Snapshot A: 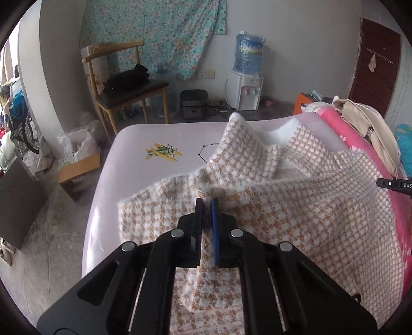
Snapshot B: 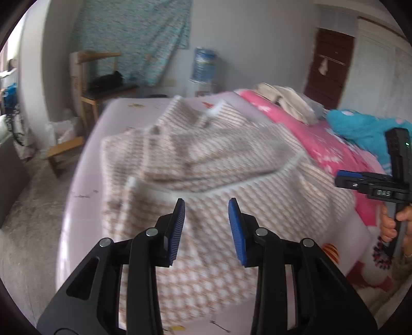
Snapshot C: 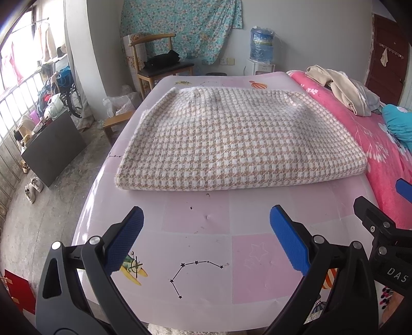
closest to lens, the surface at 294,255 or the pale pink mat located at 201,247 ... The surface at 294,255.
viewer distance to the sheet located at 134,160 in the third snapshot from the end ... 27.7 cm.
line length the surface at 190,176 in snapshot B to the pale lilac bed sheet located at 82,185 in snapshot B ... 20.0 cm.
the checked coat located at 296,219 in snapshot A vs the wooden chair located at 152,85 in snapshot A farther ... The wooden chair.
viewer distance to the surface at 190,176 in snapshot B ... 24.7 cm.
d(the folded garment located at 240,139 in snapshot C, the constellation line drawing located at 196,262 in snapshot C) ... 18.8 cm.
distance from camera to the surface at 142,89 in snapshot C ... 125.4 cm.
